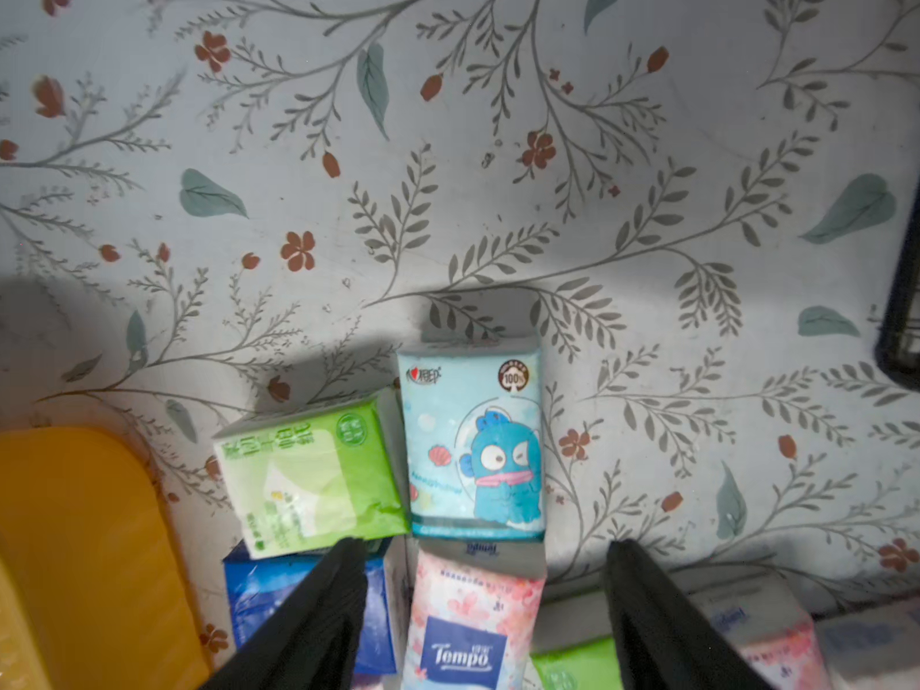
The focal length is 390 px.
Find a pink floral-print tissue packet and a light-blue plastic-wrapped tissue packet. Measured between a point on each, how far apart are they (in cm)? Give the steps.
Pink floral-print tissue packet: at (478, 583), depth ≈ 15.9 cm
Light-blue plastic-wrapped tissue packet: at (470, 389), depth ≈ 14.5 cm
Difference in the image plane ≈ 7.6 cm
Depth difference = 15.9 - 14.5 = 1.4 cm
Total distance = √(difference in the image plane² + depth difference²) = √(7.6² + 1.4²) = 7.7 cm
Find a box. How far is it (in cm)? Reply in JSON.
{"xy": [881, 655], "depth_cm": 15.1}
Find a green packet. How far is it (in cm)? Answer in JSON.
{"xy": [313, 478], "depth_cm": 15.7}
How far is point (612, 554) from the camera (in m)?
0.09
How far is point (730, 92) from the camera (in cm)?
14.5
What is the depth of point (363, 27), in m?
0.15
